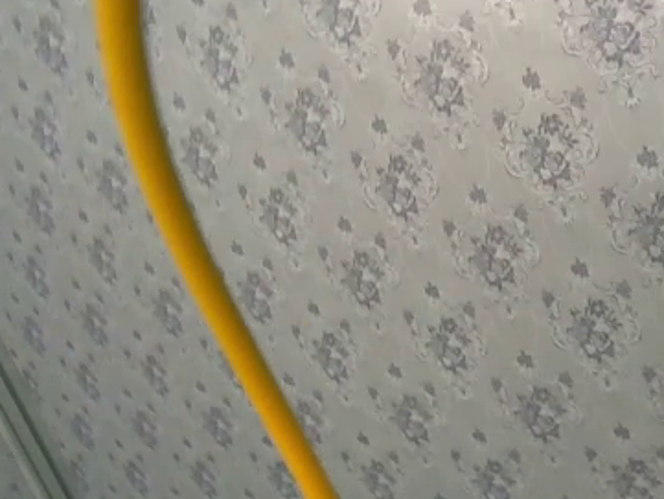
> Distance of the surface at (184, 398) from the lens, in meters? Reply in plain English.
I'd estimate 0.750 meters.
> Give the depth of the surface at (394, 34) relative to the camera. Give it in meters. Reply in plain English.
About 0.490 meters.
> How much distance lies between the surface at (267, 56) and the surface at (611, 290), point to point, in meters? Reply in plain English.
Straight line: 0.301 meters.
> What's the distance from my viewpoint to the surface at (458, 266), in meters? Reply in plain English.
The surface at (458, 266) sits about 0.526 meters away.
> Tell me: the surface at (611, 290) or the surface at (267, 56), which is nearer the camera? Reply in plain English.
The surface at (611, 290), it seems.
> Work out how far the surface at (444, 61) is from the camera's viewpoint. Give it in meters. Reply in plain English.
The depth is 0.478 meters.
